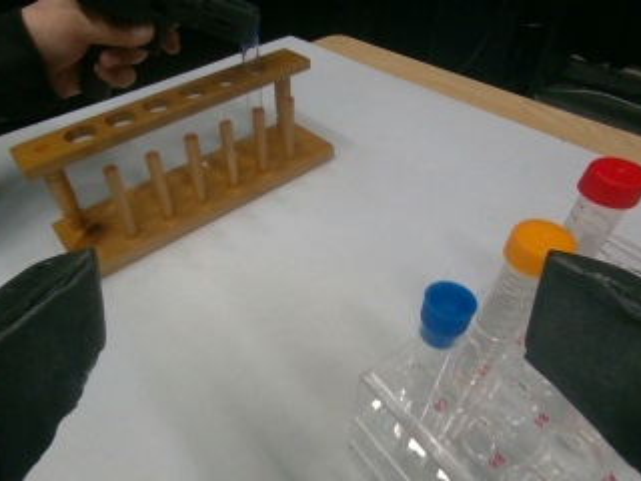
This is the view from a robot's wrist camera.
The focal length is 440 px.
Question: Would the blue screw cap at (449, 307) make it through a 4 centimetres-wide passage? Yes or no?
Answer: Yes.

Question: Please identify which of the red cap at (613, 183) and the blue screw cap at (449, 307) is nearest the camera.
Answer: The blue screw cap.

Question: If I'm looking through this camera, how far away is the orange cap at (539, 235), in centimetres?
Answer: 15.2 centimetres.

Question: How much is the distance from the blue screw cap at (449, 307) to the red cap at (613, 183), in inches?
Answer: 3.5 inches.

